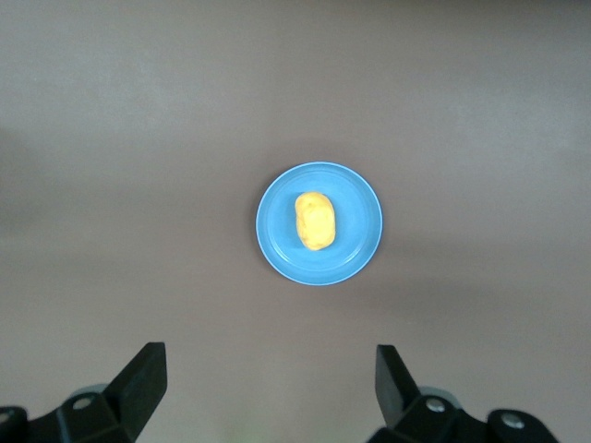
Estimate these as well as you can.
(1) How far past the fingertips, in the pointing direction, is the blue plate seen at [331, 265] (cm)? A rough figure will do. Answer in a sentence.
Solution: Along where the gripper points, the separation between its tips and the blue plate is 42 centimetres.
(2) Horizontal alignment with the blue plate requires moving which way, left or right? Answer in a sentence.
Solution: Measured against the claw, the blue plate lies right.
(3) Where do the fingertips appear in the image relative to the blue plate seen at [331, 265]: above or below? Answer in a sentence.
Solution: The fingertips appear below the blue plate seen at [331, 265] in the image.
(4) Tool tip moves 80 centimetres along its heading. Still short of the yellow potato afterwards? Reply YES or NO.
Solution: NO
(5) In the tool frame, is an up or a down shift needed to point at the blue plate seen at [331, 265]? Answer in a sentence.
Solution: To aim directly at the blue plate seen at [331, 265], the end effector must shift, in its own frame, down.
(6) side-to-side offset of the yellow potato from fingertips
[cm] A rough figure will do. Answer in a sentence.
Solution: For the fingers to line up with the yellow potato, the hand should shift 4 centimetres right.
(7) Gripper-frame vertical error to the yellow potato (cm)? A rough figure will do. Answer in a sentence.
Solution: In the gripper's frame, the yellow potato's up/down displacement from the approach line is 3 centimetres up.
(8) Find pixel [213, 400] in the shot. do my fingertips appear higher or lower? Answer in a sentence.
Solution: In the shot, the fingertips appear higher than pixel [213, 400].
